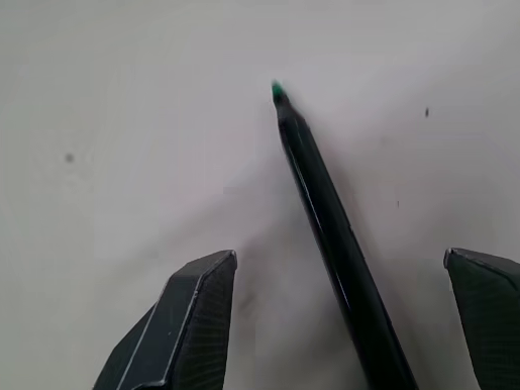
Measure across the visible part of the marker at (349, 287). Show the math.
Physical size ≈ 1.0 cm
Opposite edges: (335, 292), (372, 280)
Size in pixels = √((372 − 335)² + (292 − 280)²) = 39 px
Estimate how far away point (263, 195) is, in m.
0.12
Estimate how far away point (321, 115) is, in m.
0.13
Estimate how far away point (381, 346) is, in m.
0.10
